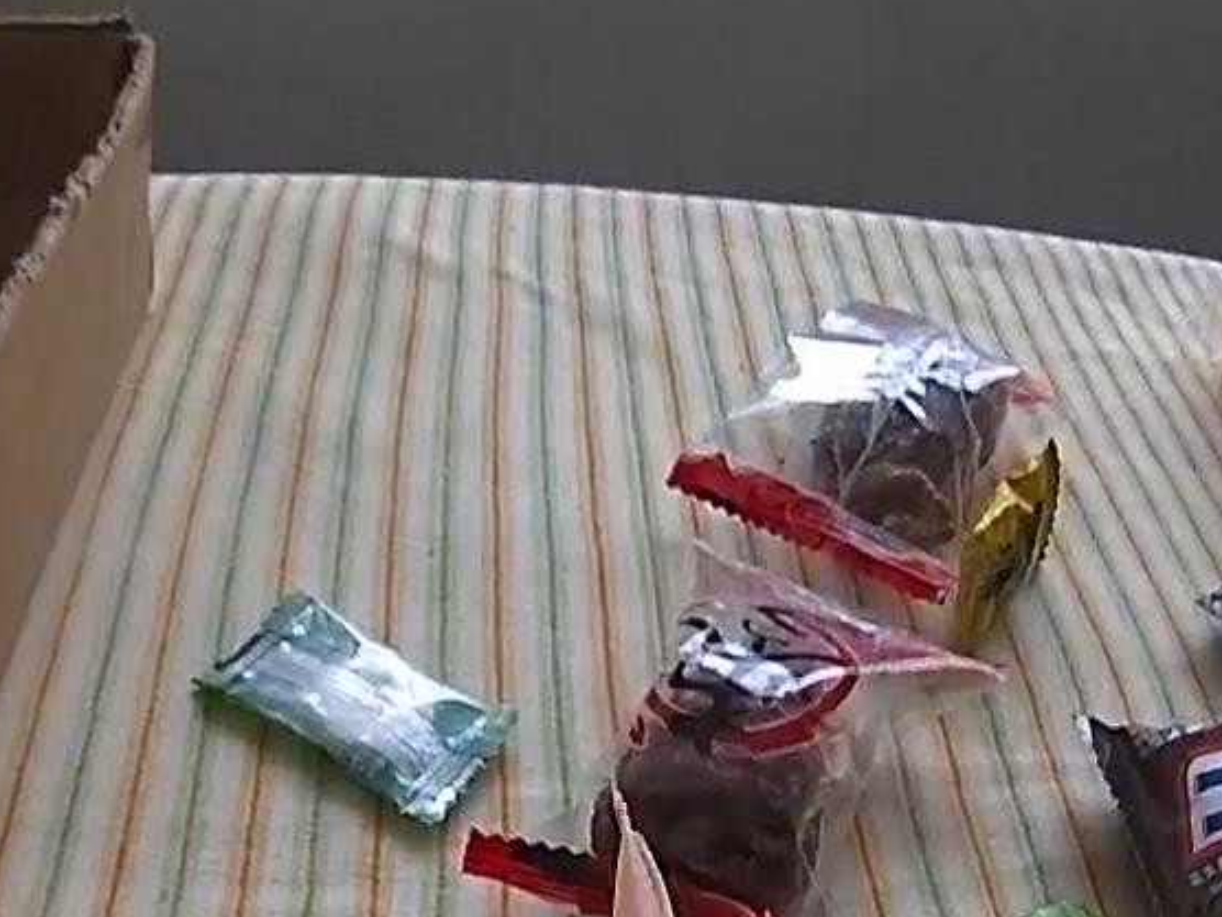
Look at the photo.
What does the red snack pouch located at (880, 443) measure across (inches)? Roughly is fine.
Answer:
2
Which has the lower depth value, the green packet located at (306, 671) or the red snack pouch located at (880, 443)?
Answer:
green packet
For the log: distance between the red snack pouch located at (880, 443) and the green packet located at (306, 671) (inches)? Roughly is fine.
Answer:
4
